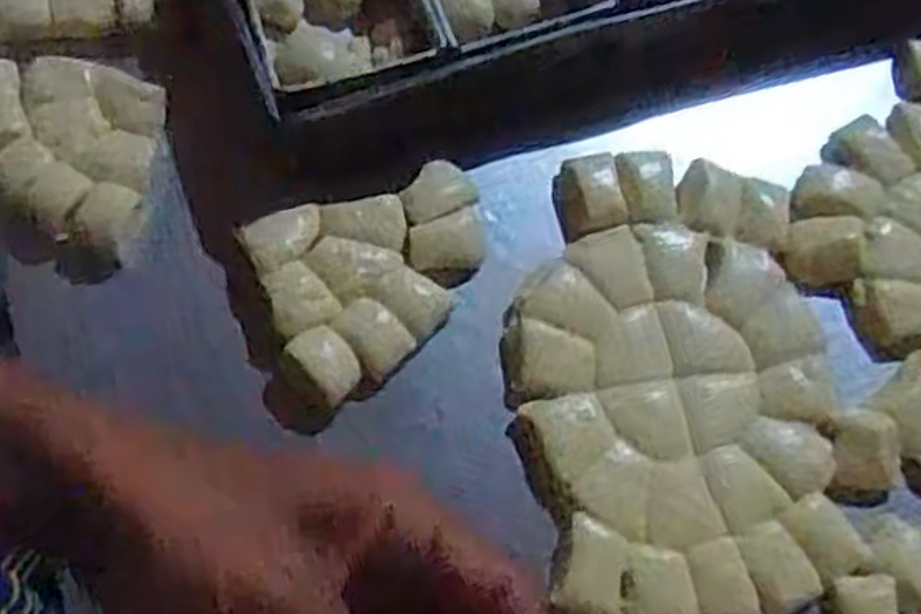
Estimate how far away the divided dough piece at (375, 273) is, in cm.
54.0
